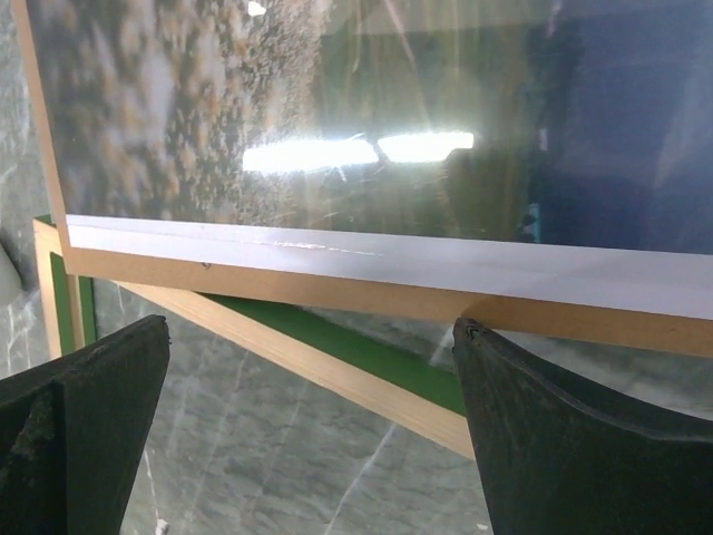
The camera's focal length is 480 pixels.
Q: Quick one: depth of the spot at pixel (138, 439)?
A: 12.3 cm
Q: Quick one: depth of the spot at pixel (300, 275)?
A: 17.3 cm
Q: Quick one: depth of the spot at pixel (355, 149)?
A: 15.1 cm
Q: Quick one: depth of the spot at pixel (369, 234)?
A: 15.6 cm
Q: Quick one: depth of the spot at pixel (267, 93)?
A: 16.1 cm
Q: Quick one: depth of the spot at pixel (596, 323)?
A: 13.5 cm
